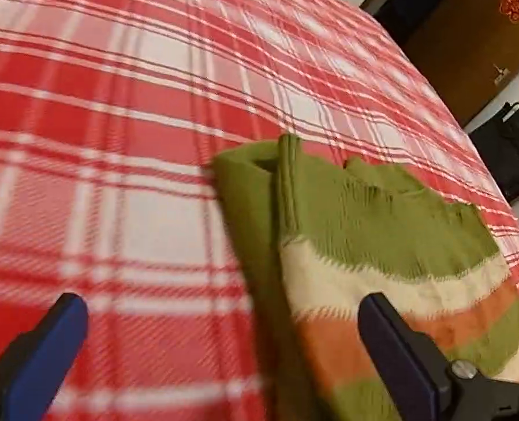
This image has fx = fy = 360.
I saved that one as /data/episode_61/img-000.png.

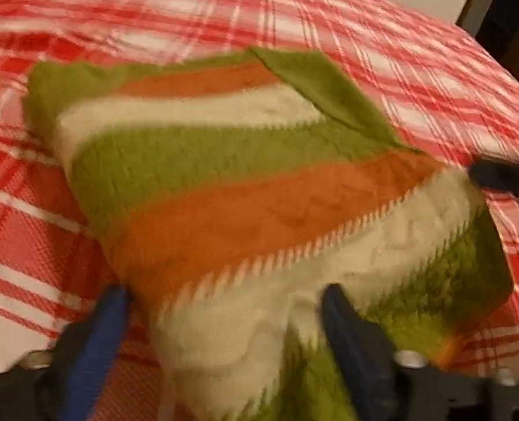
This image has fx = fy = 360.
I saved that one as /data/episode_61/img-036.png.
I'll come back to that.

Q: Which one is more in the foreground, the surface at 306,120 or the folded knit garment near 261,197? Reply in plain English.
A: Of the two, the surface at 306,120 and the folded knit garment near 261,197, the one nearest the camera is the folded knit garment near 261,197.
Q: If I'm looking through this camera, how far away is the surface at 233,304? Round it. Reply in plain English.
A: The photo places the surface at 233,304 at a depth of 12 cm.
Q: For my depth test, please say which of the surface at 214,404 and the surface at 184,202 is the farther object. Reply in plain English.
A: Of the pair the surface at 214,404 and the surface at 184,202, the one farther out is the surface at 184,202.
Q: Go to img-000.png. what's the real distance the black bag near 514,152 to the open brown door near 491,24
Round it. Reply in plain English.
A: The black bag near 514,152 and the open brown door near 491,24 are 102 cm apart.
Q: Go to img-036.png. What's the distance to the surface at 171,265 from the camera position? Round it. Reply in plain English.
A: Along the camera's viewing axis, the surface at 171,265 is 13 cm out.
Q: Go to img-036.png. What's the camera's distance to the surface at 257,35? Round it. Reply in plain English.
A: From where the picture was taken, the surface at 257,35 is about 43 cm away.
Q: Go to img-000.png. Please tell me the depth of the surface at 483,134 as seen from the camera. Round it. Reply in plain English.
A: Measured from the camera, the surface at 483,134 is 208 cm away.
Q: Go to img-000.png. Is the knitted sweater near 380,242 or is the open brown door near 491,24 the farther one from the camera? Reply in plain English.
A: Out of the knitted sweater near 380,242 and the open brown door near 491,24, the one further from the camera is the open brown door.
